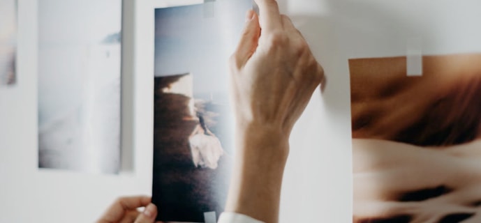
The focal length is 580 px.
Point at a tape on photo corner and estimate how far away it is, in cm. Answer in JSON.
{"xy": [414, 57], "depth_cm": 62.1}
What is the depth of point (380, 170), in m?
0.628
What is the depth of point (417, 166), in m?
0.615
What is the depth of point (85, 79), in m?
0.778
